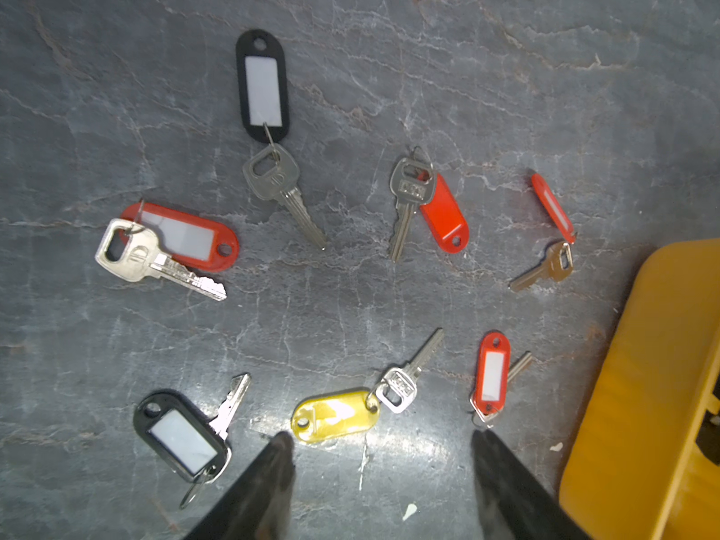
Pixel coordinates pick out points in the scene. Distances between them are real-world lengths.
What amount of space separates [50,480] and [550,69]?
1.103 ft

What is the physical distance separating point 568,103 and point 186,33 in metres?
0.22

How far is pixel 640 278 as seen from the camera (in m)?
0.21

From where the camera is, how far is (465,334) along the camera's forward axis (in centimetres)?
18.5

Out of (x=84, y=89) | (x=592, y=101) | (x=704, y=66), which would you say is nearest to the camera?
(x=84, y=89)

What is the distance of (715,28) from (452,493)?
1.251 ft

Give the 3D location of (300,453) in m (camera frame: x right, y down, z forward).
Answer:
(-0.032, 0.094, 0.168)

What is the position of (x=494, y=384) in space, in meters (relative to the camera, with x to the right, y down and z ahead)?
(0.087, 0.069, 0.188)

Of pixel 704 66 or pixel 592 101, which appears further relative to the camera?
pixel 704 66

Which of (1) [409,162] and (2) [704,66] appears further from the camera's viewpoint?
(2) [704,66]

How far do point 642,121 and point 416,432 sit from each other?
0.26m

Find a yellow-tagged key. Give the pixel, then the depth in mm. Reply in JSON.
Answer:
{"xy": [335, 416], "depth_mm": 168}

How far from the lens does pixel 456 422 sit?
0.19m

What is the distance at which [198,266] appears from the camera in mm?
150

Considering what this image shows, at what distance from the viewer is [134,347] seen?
148 mm

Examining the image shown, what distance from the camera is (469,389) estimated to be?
0.619 feet

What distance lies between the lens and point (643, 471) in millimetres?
163

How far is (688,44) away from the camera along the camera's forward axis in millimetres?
210
